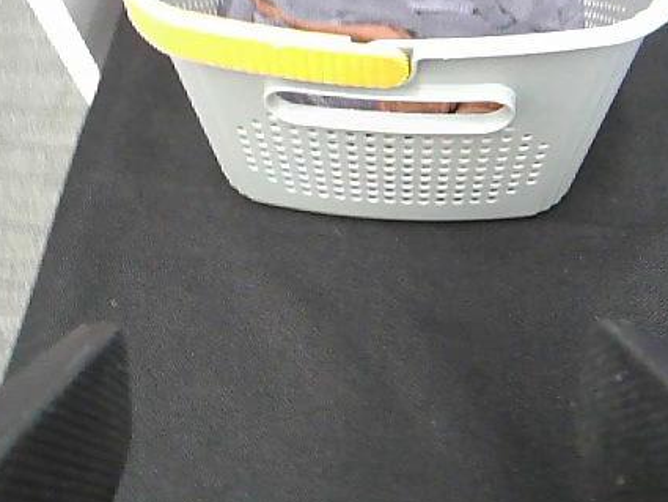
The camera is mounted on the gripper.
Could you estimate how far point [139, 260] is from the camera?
50.5 cm

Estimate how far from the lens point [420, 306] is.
47.6 cm

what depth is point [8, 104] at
146.8 cm

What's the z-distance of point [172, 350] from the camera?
47.7 cm

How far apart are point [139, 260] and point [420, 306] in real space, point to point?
18.2 cm

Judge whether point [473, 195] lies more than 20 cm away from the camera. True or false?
true

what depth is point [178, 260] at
50.2 cm

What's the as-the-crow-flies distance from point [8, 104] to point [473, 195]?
125.1 cm

